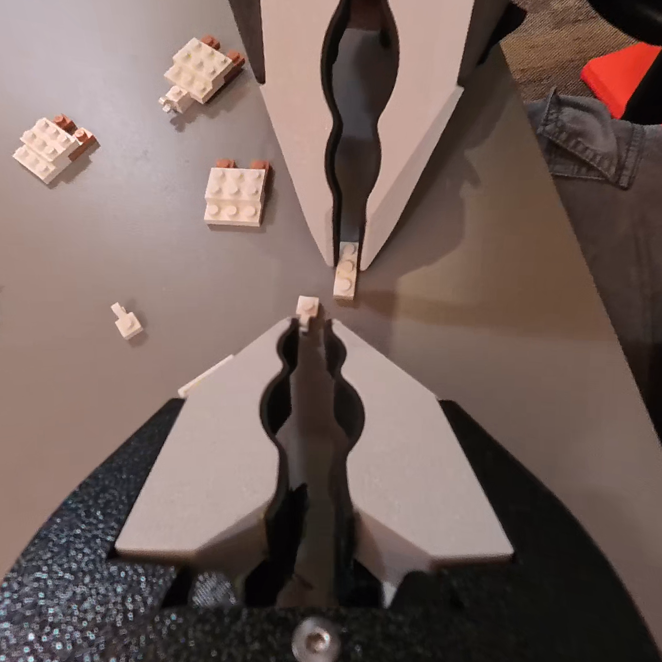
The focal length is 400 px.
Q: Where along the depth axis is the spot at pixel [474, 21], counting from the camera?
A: Maybe 12.4 centimetres.
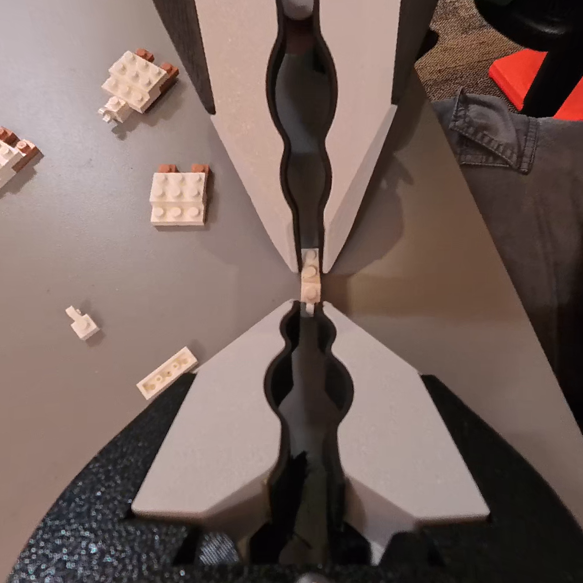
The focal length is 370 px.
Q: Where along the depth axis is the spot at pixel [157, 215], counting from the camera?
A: Maybe 17.8 centimetres.
